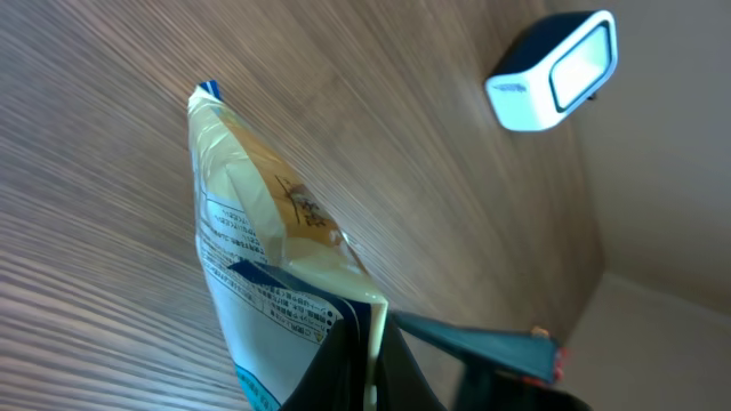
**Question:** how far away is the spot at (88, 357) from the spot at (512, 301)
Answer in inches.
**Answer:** approximately 23.2 inches

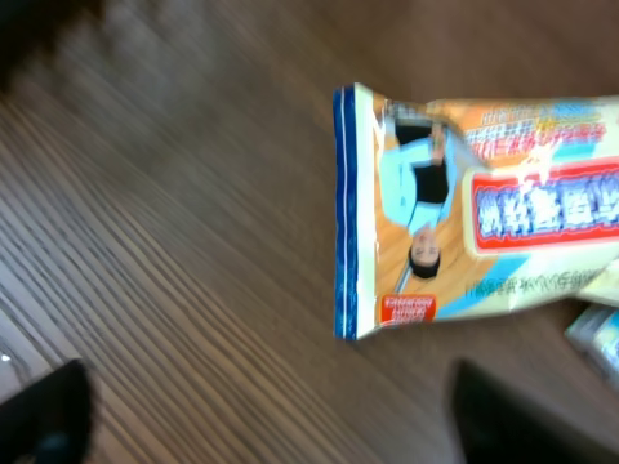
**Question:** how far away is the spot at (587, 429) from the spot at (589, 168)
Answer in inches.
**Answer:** approximately 6.6 inches

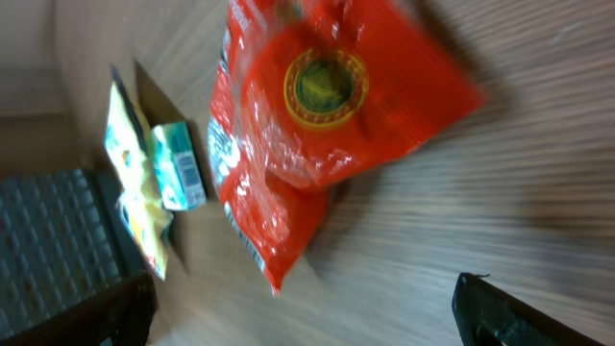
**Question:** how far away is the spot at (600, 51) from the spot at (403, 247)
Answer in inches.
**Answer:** approximately 3.7 inches

